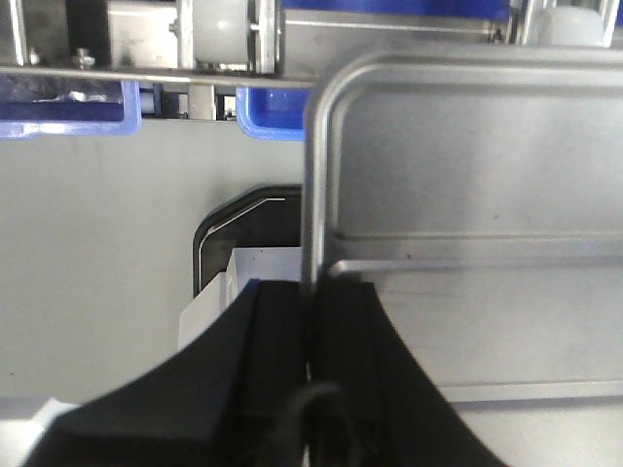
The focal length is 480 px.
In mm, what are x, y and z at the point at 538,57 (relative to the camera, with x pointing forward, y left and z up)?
(110, -54, 35)

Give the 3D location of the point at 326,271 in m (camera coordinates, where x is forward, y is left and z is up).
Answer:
(0.121, -0.007, -0.015)

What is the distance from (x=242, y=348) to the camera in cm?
8.6

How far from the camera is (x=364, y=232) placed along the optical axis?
12.0 cm

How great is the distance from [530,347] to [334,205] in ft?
0.243

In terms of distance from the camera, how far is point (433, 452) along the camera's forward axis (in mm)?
61

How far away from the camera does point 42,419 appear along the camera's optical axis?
0.341 m

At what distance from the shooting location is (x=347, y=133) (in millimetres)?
115

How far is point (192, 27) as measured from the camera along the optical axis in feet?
0.683

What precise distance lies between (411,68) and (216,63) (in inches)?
4.93

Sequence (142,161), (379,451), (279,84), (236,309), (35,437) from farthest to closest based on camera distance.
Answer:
(142,161), (35,437), (279,84), (236,309), (379,451)

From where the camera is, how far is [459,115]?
0.116 meters

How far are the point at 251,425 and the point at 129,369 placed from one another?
1.077 m

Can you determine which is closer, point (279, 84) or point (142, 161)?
point (279, 84)

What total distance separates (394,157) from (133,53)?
5.64 inches

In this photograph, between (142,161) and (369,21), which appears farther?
(142,161)

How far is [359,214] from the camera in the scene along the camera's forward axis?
11.9 cm

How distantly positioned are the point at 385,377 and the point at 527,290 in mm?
71

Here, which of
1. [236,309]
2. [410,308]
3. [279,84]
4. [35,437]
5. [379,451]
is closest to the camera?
[379,451]

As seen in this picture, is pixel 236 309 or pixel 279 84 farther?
pixel 279 84

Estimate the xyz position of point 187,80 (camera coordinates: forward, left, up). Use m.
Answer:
(0.208, 0.048, 0.057)

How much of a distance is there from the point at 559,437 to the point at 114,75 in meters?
0.211

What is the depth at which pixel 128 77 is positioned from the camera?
0.204m
